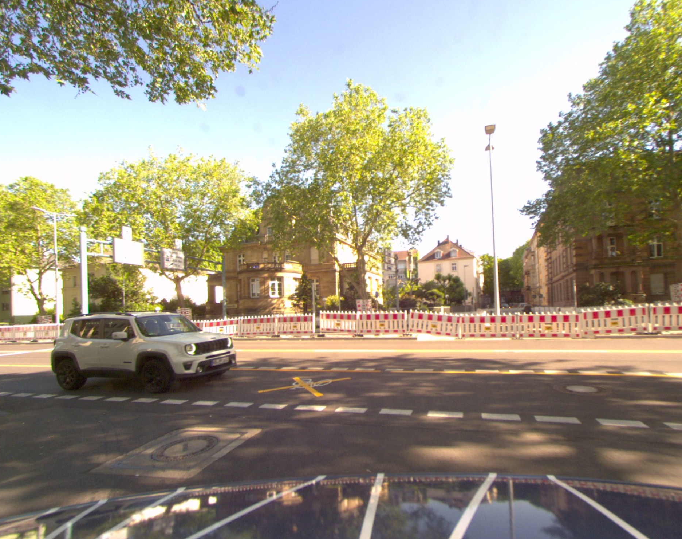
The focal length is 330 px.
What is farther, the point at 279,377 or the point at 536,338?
the point at 536,338

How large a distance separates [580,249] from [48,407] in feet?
122

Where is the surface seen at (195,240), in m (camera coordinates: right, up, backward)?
(-15.64, 2.94, -39.31)

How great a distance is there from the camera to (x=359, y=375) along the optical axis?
7.81 meters

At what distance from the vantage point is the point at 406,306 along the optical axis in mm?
32487

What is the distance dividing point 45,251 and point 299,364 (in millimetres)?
48991

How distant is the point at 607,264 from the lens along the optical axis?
27.7 meters

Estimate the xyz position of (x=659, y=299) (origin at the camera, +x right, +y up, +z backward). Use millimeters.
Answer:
(29921, -2657, -27589)

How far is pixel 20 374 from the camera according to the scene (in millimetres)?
11561

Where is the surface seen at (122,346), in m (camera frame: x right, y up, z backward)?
(-4.48, -1.65, -7.37)

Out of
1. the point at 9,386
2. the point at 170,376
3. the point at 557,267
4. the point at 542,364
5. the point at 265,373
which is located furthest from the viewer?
the point at 557,267

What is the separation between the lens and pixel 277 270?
39.7 metres

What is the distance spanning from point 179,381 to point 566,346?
468 inches

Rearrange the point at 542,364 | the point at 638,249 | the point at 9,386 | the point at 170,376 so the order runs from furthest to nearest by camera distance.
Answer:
the point at 638,249 > the point at 9,386 > the point at 542,364 > the point at 170,376

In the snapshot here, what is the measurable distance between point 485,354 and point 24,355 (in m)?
20.6

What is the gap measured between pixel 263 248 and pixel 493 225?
117 ft

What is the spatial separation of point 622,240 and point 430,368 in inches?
1270

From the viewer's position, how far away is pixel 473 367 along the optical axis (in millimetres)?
7768

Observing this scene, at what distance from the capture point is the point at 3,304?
213 feet

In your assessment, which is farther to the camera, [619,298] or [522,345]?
[619,298]

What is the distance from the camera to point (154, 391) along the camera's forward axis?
23.2ft

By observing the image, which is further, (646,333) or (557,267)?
(557,267)

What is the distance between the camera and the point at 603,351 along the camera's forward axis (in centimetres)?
879
